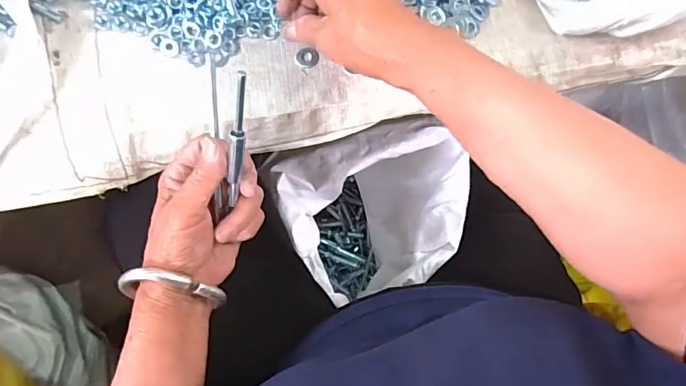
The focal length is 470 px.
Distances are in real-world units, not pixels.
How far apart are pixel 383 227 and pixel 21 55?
460mm

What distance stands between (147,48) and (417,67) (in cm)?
23.6

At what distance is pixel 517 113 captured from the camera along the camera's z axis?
29.1 cm

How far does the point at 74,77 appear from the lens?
39.2 centimetres

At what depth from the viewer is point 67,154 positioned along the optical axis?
0.376 m

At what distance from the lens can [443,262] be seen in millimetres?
560

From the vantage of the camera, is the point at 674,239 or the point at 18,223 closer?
the point at 674,239

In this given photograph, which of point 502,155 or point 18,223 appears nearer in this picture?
point 502,155

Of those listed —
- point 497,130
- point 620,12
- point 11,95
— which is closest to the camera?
point 497,130

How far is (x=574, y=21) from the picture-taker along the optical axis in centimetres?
41.8

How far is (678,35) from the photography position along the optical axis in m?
0.433

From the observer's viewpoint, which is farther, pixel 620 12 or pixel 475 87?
pixel 620 12

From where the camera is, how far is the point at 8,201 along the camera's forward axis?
376 mm

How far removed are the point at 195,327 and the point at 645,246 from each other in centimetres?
31.3

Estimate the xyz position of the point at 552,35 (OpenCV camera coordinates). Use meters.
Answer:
(0.191, -0.143, 0.428)

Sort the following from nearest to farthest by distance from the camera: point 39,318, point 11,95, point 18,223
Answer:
1. point 11,95
2. point 39,318
3. point 18,223

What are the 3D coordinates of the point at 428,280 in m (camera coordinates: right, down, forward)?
(0.103, 0.105, 0.564)

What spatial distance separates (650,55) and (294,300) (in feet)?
1.309

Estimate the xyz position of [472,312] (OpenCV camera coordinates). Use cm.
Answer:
(8.7, 8.0, 31.6)

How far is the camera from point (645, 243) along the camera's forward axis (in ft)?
0.853

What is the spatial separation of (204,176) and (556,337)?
0.825ft

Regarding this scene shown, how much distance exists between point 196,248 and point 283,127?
129 millimetres

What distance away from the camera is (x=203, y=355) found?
37.0 cm
